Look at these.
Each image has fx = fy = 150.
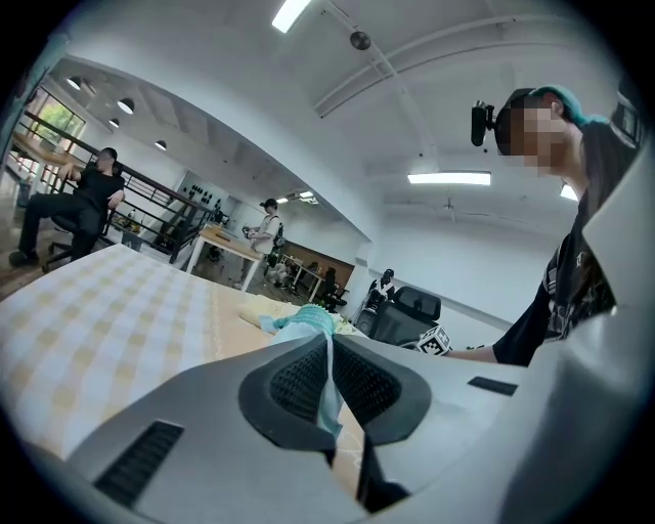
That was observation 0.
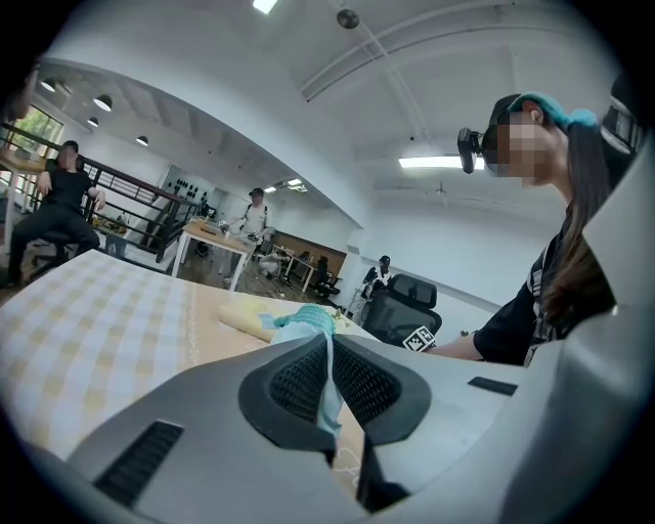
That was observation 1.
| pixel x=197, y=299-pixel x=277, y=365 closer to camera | Pixel x=277, y=365. |
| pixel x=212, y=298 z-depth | 0.44 metres. |
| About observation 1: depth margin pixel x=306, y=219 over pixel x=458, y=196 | 2.96 metres. |
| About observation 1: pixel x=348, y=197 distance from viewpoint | 3.40 metres. |
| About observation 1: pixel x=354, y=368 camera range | 0.08 metres. |
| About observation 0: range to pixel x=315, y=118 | 2.34 metres. |
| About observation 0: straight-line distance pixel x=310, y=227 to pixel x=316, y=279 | 2.26 metres. |
